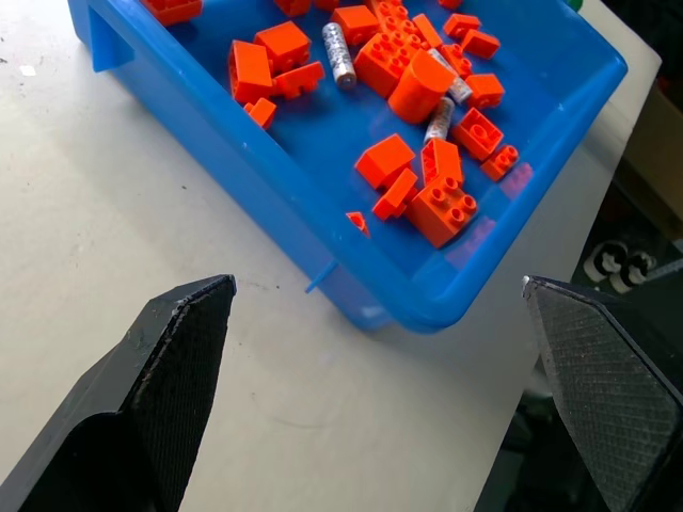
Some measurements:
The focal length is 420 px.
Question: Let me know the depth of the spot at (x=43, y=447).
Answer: 54 millimetres

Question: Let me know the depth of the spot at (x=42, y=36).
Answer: 201 millimetres

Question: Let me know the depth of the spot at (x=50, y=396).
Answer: 138 millimetres

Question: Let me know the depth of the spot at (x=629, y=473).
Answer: 66 millimetres

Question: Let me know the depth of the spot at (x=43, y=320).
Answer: 147 millimetres

